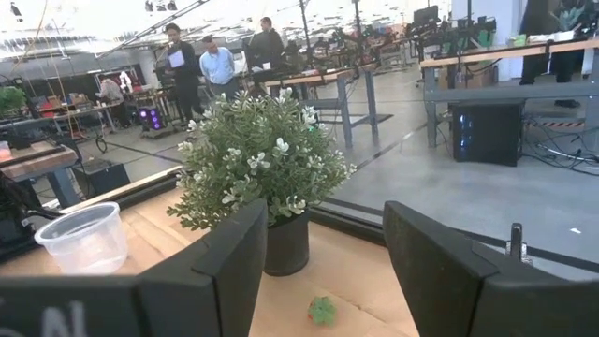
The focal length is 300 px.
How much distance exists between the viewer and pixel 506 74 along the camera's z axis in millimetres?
2654

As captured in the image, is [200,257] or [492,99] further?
[492,99]

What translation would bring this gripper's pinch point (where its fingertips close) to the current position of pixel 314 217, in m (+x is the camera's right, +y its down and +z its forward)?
(0.014, 0.063, 0.382)

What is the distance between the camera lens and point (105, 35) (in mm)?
4028

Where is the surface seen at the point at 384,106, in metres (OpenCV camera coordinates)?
(1.013, -0.725, 3.606)

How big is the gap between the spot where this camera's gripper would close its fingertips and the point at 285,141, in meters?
0.209

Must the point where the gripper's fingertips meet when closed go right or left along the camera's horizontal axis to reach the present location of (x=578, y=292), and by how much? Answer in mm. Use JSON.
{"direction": "right", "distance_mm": 28}

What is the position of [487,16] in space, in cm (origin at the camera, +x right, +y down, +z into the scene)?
(166.7, -133.6, 266.3)

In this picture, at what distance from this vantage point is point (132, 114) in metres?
4.307

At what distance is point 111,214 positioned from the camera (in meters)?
0.445

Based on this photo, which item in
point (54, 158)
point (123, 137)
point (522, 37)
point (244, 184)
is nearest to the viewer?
point (244, 184)

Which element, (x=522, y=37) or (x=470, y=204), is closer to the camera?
(x=470, y=204)

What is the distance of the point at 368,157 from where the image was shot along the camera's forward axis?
2.985 meters

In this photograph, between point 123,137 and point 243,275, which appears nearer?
point 243,275

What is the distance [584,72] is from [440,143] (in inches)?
46.48

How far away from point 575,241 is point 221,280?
201.3cm

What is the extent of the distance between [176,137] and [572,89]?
4189 mm

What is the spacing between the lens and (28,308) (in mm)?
34

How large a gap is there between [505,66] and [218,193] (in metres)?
3.147

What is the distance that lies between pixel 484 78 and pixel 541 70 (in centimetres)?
41.0

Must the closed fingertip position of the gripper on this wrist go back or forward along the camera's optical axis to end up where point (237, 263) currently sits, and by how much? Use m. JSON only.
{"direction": "back", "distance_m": 0.039}

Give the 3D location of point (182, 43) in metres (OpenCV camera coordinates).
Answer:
(-1.494, -1.595, 3.896)

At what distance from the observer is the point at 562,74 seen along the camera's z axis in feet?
7.859

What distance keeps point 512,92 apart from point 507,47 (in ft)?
1.373

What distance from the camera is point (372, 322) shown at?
0.292 meters

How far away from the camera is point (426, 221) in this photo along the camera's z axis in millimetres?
87

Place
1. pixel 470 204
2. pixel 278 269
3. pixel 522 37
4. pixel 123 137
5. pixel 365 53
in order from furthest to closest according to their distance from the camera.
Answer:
pixel 123 137 → pixel 365 53 → pixel 522 37 → pixel 470 204 → pixel 278 269
